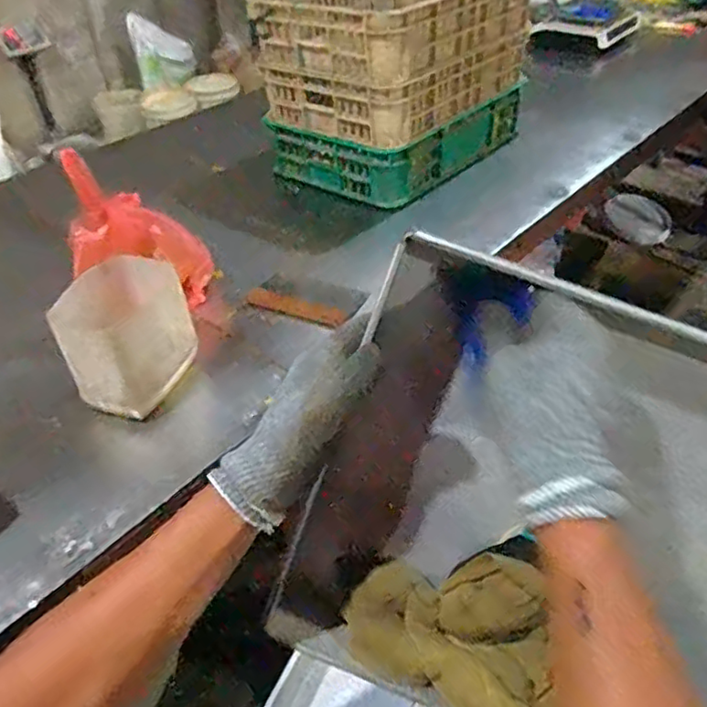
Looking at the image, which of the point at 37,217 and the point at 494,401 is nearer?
the point at 494,401

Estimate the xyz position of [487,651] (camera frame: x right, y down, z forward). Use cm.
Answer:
(10.8, 24.2, 50.6)

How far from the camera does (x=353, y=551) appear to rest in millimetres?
520

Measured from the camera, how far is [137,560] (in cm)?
40.9

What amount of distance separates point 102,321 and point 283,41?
2.618 feet

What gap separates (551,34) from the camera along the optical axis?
2.345 metres

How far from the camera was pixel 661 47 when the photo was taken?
195.7 cm

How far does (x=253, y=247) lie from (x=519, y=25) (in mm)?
819

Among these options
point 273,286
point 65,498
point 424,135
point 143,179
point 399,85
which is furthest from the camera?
point 143,179

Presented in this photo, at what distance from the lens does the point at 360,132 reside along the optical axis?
1.331m

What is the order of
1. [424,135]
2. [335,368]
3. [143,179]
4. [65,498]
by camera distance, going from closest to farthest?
1. [335,368]
2. [65,498]
3. [424,135]
4. [143,179]

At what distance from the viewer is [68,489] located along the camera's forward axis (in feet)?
2.873

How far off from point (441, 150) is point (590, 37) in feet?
4.121

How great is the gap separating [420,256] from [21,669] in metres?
0.364

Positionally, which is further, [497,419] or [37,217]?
[37,217]

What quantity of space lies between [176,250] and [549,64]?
1918 mm

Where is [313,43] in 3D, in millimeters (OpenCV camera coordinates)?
(-84, -653, 1295)

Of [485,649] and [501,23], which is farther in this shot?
[501,23]

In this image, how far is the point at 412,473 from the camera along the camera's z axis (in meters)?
0.507

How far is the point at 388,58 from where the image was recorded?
1215 millimetres

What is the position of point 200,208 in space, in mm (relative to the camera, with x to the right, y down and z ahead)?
(-408, -387, 1659)

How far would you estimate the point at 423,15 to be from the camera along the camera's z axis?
1.192m

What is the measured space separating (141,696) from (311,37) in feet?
4.166
